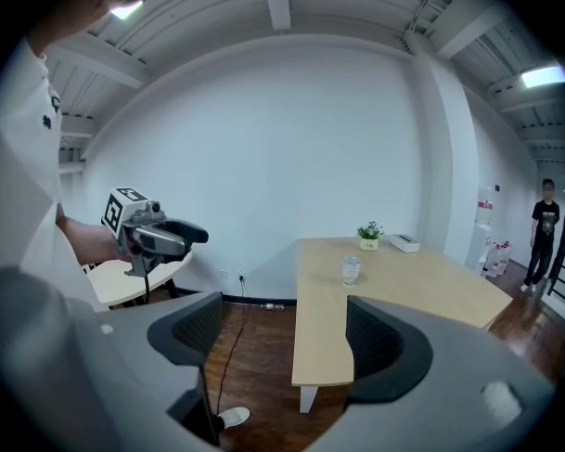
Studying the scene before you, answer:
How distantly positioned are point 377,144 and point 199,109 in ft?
5.238

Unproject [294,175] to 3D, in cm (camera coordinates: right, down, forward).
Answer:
(9.3, -38.5, 104.2)

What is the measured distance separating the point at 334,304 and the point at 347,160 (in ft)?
3.216

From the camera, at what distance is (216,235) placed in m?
1.247

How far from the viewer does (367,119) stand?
843mm

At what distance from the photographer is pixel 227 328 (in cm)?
113.2

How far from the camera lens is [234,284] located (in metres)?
1.359

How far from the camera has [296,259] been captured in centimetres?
119.9

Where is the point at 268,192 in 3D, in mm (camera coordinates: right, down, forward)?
(-111, -267, 1099)

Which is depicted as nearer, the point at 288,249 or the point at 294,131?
the point at 294,131

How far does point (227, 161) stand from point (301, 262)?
0.987m

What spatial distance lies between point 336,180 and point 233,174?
828 millimetres

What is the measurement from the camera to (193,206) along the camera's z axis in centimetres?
120.9

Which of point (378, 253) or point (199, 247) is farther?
point (199, 247)

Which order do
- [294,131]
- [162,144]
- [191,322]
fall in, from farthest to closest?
[162,144]
[294,131]
[191,322]

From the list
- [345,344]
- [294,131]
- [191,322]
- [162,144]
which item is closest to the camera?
[191,322]

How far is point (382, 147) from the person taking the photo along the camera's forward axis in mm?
878

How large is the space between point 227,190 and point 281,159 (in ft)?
1.705

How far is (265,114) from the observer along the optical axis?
3.115 feet

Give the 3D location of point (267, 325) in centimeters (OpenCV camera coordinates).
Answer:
(-14.2, 96.3, 118.1)

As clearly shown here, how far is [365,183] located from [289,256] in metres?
0.859

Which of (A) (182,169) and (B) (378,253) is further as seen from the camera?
(A) (182,169)

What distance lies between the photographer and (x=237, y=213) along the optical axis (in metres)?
1.172
